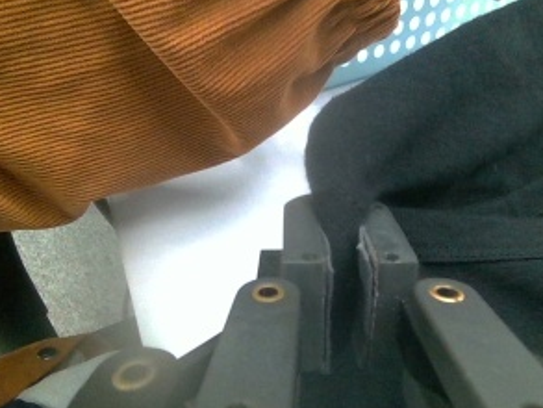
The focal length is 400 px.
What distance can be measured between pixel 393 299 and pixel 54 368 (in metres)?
0.346

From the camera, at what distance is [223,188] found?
0.845 feet

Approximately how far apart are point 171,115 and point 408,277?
4.05 inches

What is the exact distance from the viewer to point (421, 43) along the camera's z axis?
1.033 ft

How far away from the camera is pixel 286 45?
0.444ft

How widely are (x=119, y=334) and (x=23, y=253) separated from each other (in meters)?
0.952

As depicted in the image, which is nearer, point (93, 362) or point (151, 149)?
point (151, 149)

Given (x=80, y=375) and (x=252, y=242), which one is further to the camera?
(x=80, y=375)

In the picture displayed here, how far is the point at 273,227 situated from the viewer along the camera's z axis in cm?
23.6

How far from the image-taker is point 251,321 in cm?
6.3

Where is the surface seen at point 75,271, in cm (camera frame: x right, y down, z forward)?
(-51.7, 17.9, 109.0)

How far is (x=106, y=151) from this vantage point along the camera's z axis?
0.479 feet

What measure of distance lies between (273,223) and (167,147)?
9.7cm

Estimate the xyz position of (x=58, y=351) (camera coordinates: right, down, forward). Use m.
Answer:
(-0.181, 0.126, 0.352)

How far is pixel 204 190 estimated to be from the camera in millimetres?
257

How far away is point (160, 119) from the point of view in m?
0.145

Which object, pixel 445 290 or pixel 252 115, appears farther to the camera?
pixel 252 115

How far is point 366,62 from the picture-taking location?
1.008ft

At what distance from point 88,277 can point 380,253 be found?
1.128 metres

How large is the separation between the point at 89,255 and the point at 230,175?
3.236ft

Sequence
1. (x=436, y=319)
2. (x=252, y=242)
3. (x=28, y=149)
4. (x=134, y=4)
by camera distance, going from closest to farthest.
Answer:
(x=436, y=319) → (x=134, y=4) → (x=28, y=149) → (x=252, y=242)

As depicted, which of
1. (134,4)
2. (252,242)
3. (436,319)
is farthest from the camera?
(252,242)

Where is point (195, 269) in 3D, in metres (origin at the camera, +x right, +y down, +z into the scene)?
(-0.041, 0.035, 0.219)
